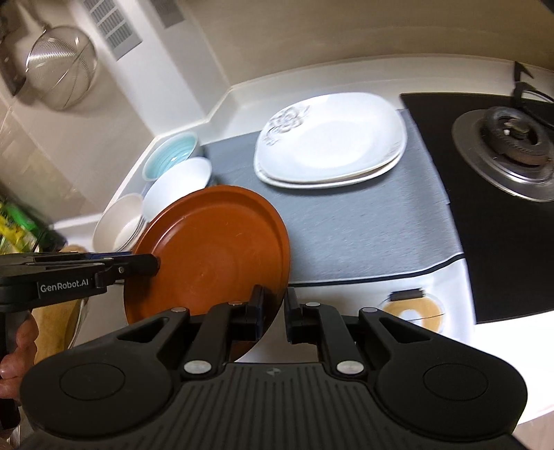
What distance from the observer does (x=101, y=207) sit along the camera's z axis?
38.7 centimetres

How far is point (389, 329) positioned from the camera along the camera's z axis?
7.8cm

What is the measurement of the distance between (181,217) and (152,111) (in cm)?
38.9

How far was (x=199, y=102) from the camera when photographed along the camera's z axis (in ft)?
1.434

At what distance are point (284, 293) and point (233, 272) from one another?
4.6 centimetres

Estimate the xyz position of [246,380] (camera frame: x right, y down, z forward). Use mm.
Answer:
(-7, 34, 52)

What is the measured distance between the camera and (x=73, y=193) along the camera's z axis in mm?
350

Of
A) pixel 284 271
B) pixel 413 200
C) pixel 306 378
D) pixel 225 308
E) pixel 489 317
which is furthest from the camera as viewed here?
pixel 413 200

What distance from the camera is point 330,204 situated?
0.300 metres

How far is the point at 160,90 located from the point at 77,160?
0.672ft

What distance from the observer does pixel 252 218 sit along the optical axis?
179 mm

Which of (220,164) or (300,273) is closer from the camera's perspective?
(300,273)

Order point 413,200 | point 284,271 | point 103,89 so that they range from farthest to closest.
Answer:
point 103,89
point 413,200
point 284,271

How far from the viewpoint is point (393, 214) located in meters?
0.262

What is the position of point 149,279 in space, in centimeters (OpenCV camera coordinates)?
(-9.8, 3.7, 18.2)

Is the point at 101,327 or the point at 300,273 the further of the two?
the point at 101,327

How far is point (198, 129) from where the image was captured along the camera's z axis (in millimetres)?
472

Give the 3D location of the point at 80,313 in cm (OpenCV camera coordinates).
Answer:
(-33.7, 14.1, 33.5)

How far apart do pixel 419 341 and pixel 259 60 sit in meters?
0.580

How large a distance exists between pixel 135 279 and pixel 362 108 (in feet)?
1.244

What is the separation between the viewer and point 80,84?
0.927ft

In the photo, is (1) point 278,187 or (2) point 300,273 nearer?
(2) point 300,273

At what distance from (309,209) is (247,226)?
143 millimetres
